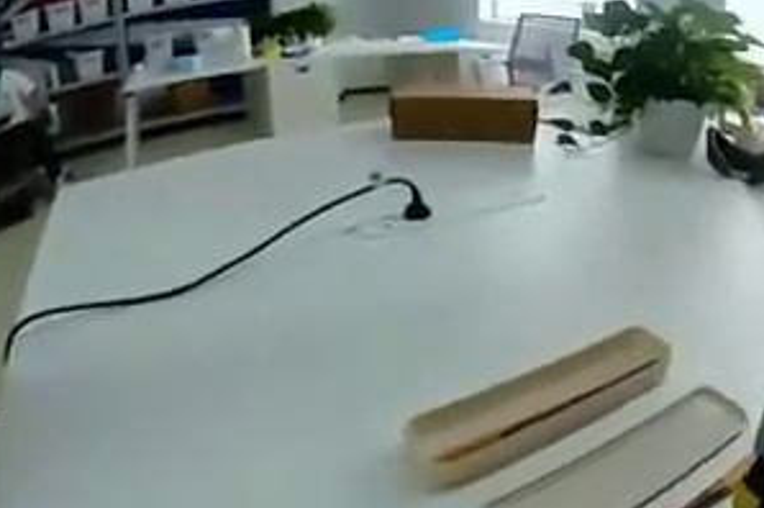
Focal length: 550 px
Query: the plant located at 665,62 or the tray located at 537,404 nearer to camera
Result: The tray is nearer.
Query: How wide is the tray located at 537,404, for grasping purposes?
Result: 2.2 inches, roughly.
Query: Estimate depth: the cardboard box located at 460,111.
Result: Looks like 39.8 inches.
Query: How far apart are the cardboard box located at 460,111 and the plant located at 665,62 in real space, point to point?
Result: 16.4 inches or so.
